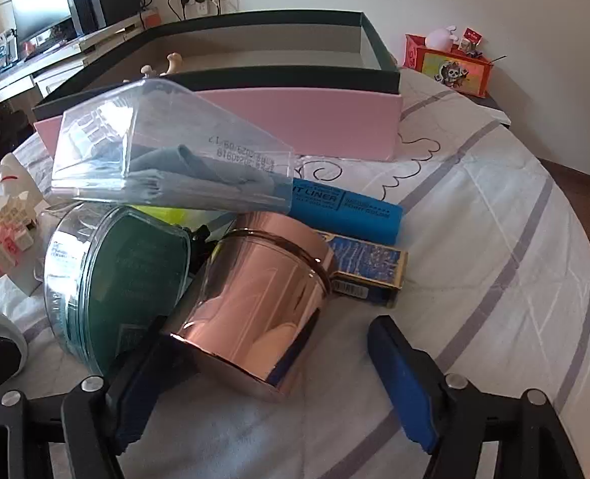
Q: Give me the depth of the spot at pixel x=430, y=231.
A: 5.7 inches
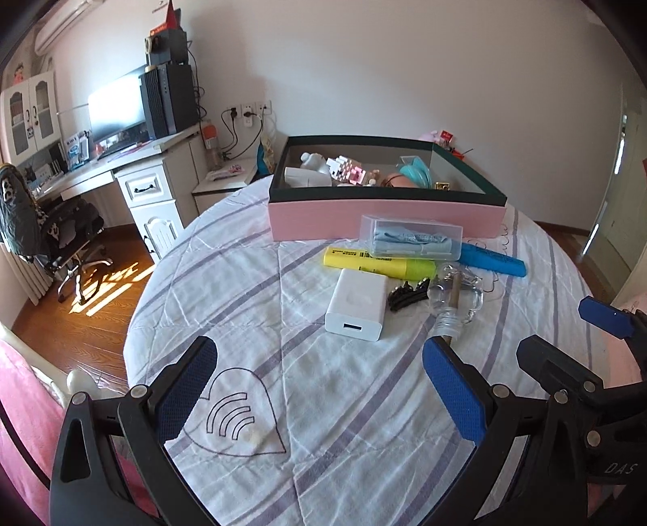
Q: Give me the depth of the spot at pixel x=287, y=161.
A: 13.9 inches
